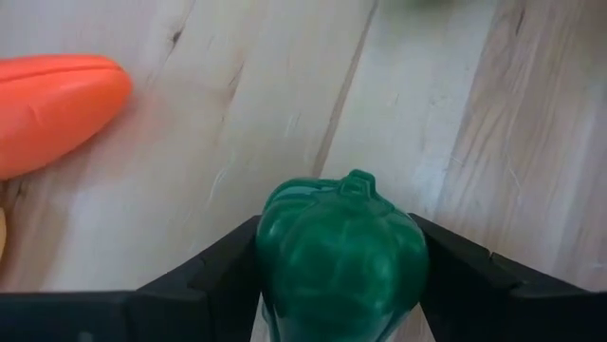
Operator: What is the Euclidean distance from the gripper fingertips to the dark green toy pepper seen at (x=341, y=256) in m?
Robot: 0.039 m
